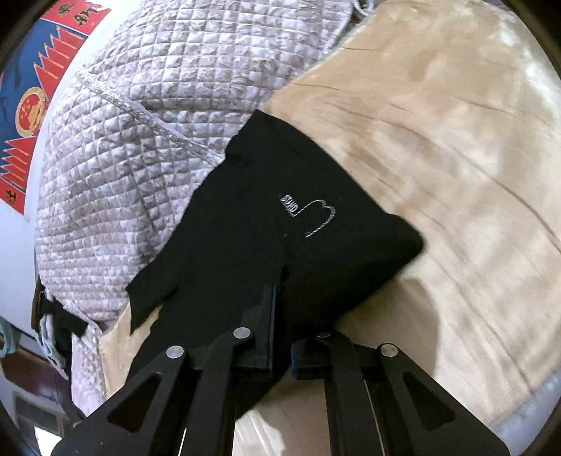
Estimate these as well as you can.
The depth of the spot at (x=102, y=161) is 311mm.
Seen from the camera, the spot at (x=215, y=359) lies at a depth of 64mm.
The spot at (x=143, y=384) has a depth from the camera of 48mm.
The spot at (x=314, y=337) is at a depth of 80mm.
From where the picture was taken, the spot at (x=464, y=243) is about 86mm away.
The distance between the lens and the spot at (x=318, y=158) is 179mm.
The distance between the lens and the spot at (x=189, y=191) is 459mm.
